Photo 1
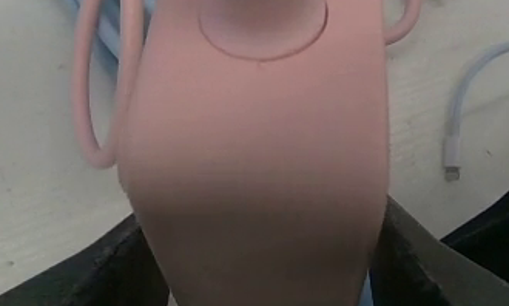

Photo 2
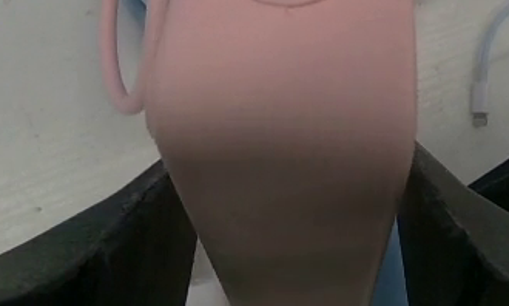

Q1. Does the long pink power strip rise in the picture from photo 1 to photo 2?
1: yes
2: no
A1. 1

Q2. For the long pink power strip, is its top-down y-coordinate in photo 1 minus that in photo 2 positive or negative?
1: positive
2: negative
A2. 1

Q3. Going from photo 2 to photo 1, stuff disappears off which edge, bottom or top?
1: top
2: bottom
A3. 2

